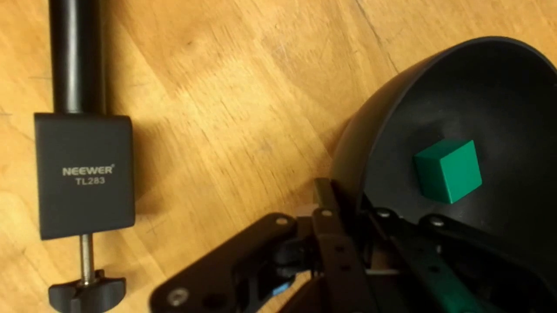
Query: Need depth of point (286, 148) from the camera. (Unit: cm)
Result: approximately 23.7 centimetres
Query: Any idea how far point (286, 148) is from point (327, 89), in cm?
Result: approximately 5.3 centimetres
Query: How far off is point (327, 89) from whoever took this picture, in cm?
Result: approximately 23.5 centimetres
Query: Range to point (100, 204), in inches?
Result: approximately 7.2 inches
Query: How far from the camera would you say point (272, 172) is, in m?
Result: approximately 0.238 metres
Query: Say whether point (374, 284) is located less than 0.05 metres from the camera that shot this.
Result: no
